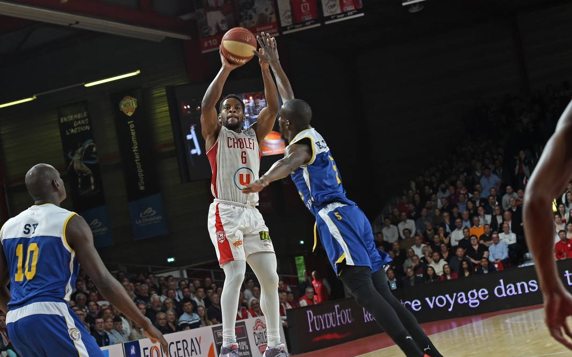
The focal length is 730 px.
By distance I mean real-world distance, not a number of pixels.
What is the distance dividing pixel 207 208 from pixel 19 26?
697 centimetres

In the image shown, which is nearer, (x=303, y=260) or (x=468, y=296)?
(x=468, y=296)

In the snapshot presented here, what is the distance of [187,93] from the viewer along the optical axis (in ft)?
57.0

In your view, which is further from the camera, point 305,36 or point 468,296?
point 305,36

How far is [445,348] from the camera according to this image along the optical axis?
31.9 ft

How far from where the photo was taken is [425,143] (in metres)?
25.6

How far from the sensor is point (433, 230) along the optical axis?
60.1ft

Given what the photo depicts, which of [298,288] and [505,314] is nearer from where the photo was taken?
[505,314]

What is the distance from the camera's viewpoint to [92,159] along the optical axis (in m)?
21.2

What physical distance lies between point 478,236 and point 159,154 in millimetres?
9265

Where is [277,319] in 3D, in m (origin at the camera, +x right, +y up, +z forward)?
(-0.07, -1.22, 6.24)

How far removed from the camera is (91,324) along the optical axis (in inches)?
489

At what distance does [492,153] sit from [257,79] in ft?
25.0

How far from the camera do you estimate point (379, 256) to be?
18.3ft

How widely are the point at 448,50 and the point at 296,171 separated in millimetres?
20888

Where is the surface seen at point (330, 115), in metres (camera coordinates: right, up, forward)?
(1.44, 2.05, 23.81)

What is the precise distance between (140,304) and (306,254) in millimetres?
8510

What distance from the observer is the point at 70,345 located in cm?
431

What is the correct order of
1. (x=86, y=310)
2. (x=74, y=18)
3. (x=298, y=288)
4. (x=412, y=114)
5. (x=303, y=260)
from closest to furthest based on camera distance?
1. (x=86, y=310)
2. (x=74, y=18)
3. (x=298, y=288)
4. (x=303, y=260)
5. (x=412, y=114)

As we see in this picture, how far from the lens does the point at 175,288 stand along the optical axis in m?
16.4

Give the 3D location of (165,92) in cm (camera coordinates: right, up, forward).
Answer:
(-344, 246, 2061)

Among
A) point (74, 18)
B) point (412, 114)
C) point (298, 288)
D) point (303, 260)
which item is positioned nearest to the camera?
point (74, 18)

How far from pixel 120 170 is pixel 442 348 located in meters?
13.7
